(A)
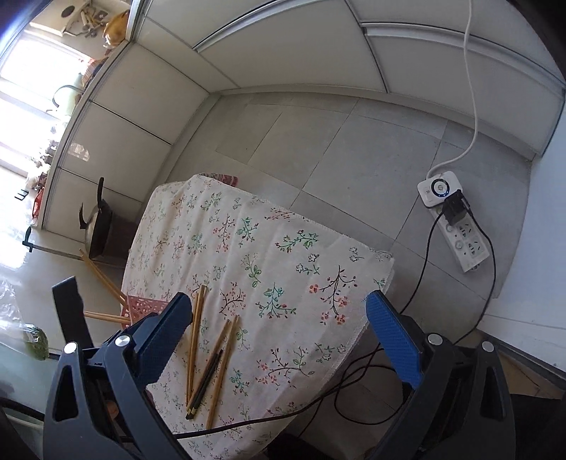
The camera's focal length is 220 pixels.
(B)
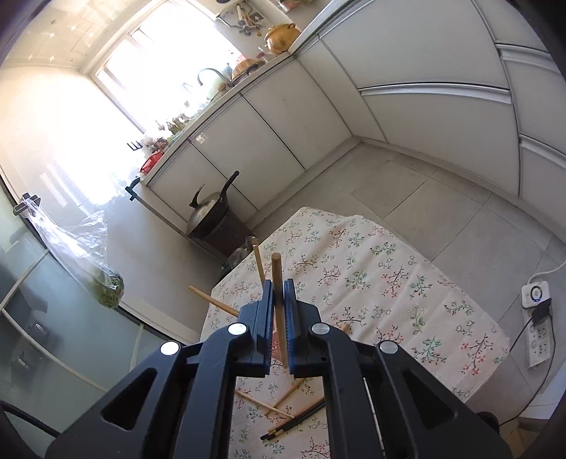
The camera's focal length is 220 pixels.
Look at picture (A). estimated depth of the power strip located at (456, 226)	12.9 inches
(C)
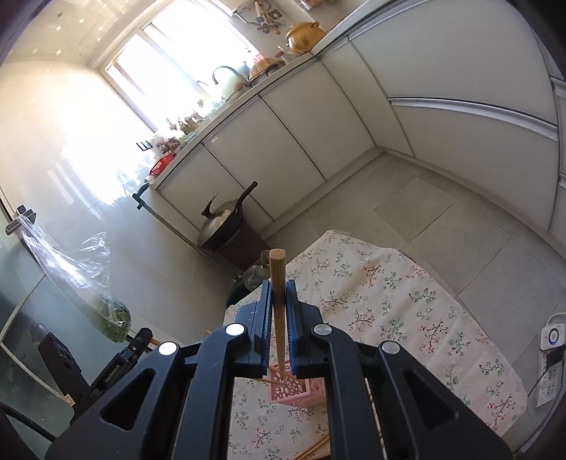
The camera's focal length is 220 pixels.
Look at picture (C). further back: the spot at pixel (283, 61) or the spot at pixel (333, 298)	The spot at pixel (283, 61)
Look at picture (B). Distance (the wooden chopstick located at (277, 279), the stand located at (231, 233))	42.8 inches
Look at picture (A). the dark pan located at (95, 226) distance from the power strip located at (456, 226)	52.0 inches
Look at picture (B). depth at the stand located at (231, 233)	46.3 inches
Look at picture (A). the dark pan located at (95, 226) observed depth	30.5 inches
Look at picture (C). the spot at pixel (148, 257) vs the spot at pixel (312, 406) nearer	The spot at pixel (312, 406)
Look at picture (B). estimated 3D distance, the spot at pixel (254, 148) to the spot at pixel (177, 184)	20.7 inches
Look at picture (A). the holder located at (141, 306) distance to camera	12.5 inches
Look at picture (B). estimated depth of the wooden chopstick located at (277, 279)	4.8 inches
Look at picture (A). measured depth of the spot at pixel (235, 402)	9.4 inches
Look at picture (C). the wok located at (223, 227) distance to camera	39.4 inches
